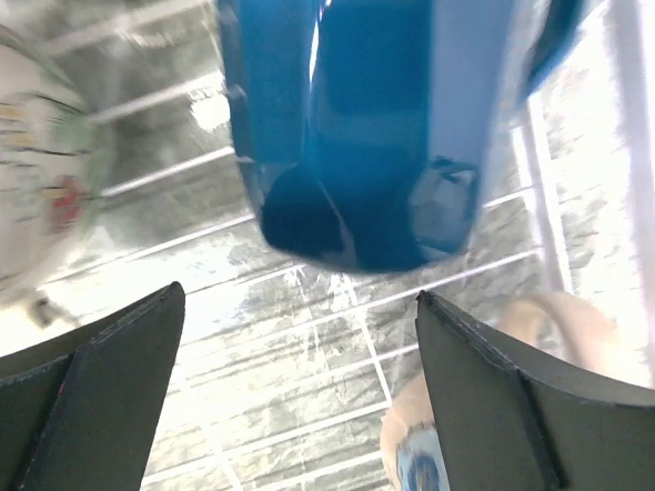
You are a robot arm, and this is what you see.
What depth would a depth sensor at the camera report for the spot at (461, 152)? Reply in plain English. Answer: That's 100 mm.
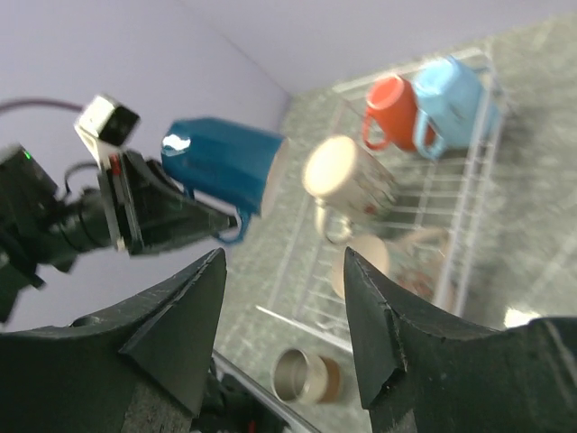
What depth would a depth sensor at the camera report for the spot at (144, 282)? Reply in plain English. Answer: That's 799 mm.
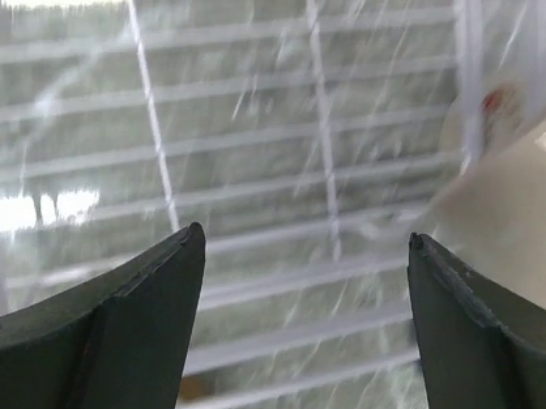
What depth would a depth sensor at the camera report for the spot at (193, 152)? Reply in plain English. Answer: That's 306 mm.
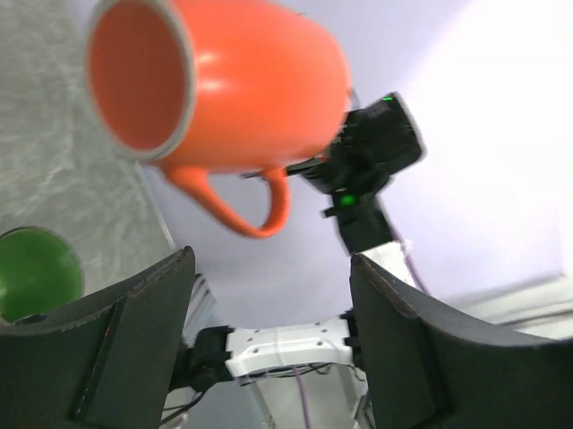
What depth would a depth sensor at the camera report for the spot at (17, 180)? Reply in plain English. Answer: That's 455 mm.
